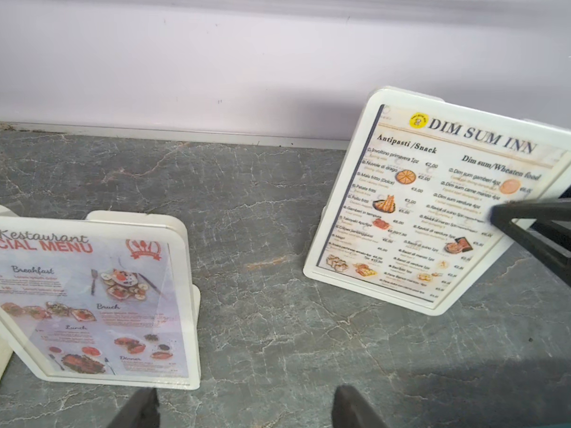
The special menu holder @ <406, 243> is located 27.5cm from the end effector's fingertips.
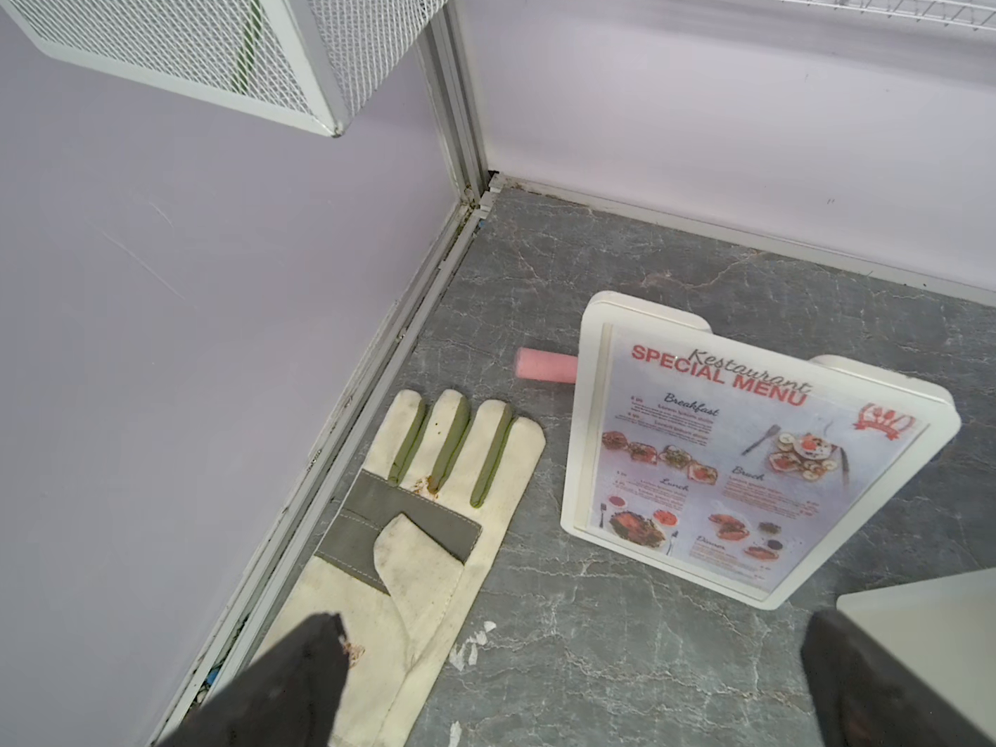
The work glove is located 31.9cm from the end effector's fingertips.
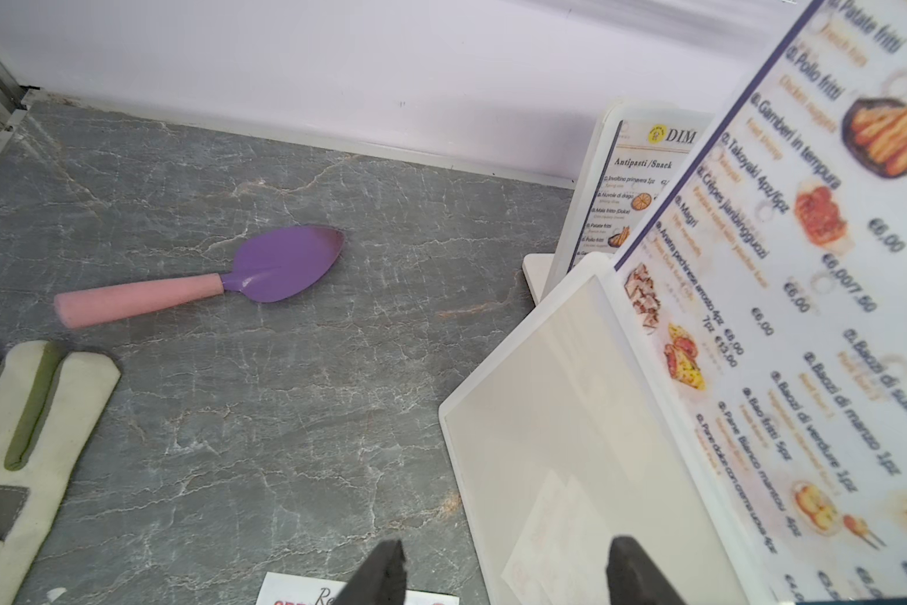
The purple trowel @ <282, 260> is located 37.0cm from the end effector's fingertips.
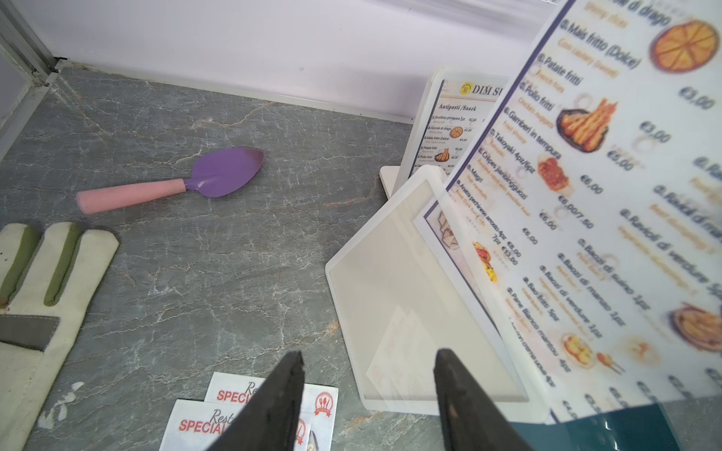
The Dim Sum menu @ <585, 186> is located 12.3cm from the end effector's fingertips.
